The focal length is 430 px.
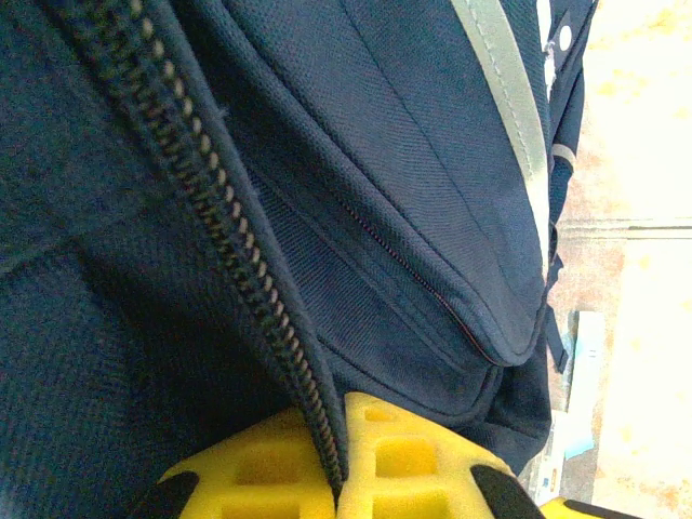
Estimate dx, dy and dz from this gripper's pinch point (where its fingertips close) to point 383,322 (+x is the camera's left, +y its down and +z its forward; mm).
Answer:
(-11, -17, 25)

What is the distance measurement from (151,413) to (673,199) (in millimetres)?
815

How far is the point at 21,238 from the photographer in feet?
0.199

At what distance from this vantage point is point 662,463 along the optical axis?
618mm

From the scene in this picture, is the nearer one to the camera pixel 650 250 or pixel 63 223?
pixel 63 223

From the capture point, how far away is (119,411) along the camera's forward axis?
73 millimetres

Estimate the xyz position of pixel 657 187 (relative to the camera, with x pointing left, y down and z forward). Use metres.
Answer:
(-0.484, -0.111, 0.642)

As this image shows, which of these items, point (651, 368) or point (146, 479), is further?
point (651, 368)

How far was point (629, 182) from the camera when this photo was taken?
2.131ft

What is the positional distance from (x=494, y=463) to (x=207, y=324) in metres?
0.053

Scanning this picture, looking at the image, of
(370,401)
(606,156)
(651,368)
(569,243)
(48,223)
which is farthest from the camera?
(651,368)

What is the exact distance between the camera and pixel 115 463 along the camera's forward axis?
0.238ft

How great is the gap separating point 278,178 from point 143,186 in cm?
2.9

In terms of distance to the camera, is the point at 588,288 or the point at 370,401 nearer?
the point at 370,401

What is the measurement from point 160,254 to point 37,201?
0.71 inches

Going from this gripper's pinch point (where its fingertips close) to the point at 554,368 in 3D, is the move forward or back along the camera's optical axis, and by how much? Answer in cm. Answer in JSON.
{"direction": "forward", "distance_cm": 36.7}

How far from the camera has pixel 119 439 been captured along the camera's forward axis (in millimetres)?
73

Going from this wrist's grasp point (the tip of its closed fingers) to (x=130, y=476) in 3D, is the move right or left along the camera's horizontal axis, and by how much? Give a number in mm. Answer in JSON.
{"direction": "left", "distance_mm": 39}

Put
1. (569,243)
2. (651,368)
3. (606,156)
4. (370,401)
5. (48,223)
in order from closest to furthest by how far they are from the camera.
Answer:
1. (48,223)
2. (370,401)
3. (569,243)
4. (606,156)
5. (651,368)

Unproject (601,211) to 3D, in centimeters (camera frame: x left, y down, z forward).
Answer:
(-35.7, -6.7, 57.6)

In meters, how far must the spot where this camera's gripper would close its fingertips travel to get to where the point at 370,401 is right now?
0.011

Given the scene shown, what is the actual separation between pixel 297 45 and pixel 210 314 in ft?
0.164

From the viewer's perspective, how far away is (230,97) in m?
0.074

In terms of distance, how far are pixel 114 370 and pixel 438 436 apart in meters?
0.056

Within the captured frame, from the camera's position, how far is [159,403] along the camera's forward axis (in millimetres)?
80

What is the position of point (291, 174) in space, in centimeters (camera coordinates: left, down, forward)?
(1.0, -1.7, 8.6)

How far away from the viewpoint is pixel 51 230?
0.063 m
